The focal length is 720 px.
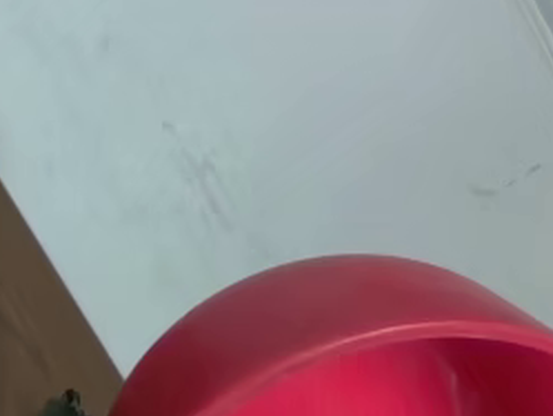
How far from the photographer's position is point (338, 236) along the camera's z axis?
47.8 centimetres

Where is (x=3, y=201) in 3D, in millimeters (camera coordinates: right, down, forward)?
(-203, -5, 512)

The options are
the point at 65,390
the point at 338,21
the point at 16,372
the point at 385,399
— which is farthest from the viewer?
the point at 65,390

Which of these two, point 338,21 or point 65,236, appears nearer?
point 338,21

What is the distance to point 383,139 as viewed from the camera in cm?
45.1

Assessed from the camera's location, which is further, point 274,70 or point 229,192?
point 229,192

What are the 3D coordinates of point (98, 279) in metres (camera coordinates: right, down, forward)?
(-0.133, 0.053, 0.528)

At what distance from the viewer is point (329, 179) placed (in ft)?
1.526

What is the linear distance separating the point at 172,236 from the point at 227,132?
8.8 cm

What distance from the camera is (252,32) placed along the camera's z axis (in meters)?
0.441

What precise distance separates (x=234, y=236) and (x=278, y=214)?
35 mm

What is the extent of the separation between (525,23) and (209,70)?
0.574 ft

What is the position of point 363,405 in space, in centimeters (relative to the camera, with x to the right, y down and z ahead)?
(1.2, 2.8, 10.9)

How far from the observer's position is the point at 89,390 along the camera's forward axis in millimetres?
526

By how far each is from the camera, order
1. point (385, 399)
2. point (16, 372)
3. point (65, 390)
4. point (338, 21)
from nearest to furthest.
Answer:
1. point (385, 399)
2. point (338, 21)
3. point (16, 372)
4. point (65, 390)

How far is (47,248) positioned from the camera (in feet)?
1.732

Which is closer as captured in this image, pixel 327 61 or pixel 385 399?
pixel 385 399

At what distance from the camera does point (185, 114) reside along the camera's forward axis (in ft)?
1.533

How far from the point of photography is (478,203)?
0.455 meters

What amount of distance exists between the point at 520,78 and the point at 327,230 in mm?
140

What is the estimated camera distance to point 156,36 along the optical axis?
45.2cm

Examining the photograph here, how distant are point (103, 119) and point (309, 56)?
14.4cm

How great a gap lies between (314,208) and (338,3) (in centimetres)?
12.7
